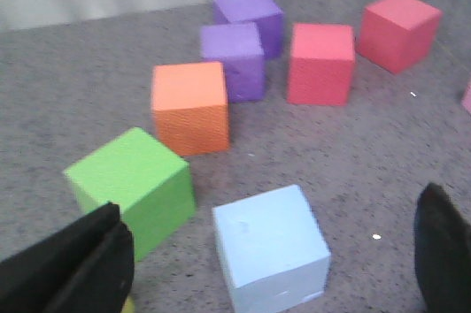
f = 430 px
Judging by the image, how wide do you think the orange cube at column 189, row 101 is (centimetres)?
5.9
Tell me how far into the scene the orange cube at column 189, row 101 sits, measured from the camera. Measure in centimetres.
35.6
